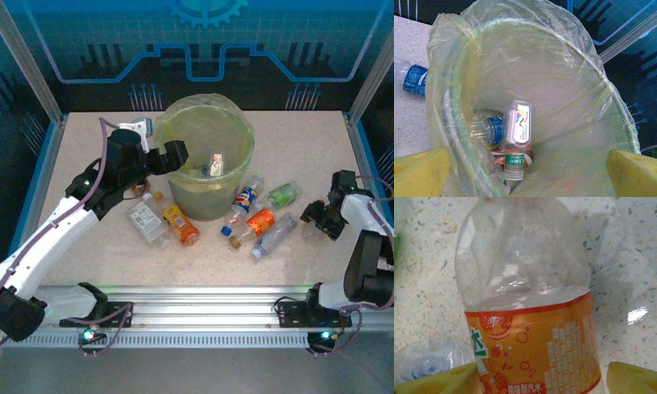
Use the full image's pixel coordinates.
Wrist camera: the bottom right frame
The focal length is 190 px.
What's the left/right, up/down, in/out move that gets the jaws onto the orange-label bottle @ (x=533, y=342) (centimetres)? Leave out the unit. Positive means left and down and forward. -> [0, -3, -1]
